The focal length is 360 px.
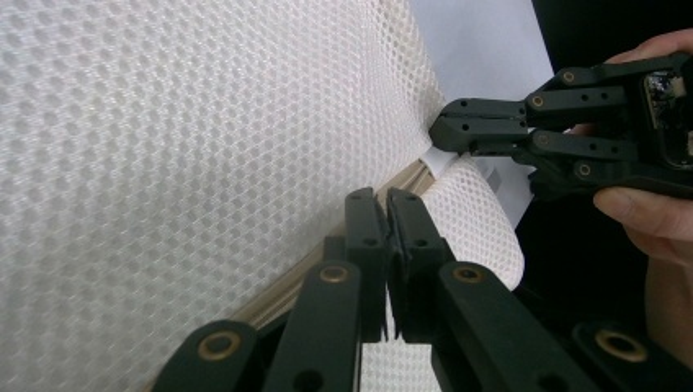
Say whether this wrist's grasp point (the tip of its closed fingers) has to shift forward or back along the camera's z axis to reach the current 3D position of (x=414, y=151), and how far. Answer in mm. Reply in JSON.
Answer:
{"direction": "forward", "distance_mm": 48}

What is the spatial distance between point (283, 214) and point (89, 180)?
2.02 inches

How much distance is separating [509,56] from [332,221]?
217 mm

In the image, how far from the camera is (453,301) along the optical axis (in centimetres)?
6.3

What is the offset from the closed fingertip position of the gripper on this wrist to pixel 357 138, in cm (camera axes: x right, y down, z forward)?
(-0.6, -3.0, 2.4)

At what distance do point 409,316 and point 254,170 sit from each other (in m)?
0.061

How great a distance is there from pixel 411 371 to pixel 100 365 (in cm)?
10.7

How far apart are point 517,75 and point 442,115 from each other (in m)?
0.144

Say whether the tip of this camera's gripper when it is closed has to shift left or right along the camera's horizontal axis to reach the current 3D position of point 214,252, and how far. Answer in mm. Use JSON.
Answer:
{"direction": "left", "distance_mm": 46}

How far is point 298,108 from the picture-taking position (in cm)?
12.0

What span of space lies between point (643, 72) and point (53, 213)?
0.724ft

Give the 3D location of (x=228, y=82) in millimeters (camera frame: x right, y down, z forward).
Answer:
(-35, -34, 104)

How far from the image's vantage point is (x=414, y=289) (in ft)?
0.254

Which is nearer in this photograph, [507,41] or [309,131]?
[309,131]

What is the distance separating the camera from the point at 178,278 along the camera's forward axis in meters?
0.090

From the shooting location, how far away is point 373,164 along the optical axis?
142 mm

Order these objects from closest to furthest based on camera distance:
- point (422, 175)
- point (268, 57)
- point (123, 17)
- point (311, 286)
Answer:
point (311, 286)
point (123, 17)
point (268, 57)
point (422, 175)

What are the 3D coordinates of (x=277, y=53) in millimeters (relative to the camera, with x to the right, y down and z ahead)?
(-23, -47, 117)

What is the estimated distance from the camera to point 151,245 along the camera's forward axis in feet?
0.284

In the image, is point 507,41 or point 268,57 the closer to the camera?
point 268,57

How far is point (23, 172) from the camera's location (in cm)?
7.2

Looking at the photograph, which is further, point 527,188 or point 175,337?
point 527,188

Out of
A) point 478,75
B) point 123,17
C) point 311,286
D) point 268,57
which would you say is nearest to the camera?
point 311,286

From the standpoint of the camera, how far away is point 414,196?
4.07 inches

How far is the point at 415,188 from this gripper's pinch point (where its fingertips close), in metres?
0.051

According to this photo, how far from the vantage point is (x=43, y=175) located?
0.074m

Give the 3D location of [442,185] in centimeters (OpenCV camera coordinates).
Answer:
(4.4, -0.5, 16.3)
